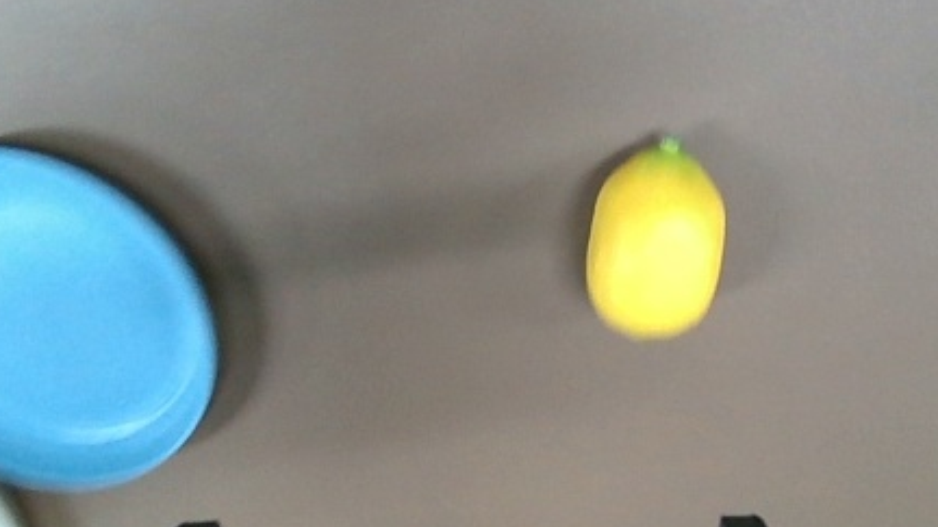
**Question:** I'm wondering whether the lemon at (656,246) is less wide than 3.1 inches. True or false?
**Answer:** True.

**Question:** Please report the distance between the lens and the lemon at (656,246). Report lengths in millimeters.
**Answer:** 345 millimeters.

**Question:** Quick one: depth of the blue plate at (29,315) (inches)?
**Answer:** 18 inches.

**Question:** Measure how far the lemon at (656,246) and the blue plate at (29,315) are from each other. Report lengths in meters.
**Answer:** 0.34 meters.

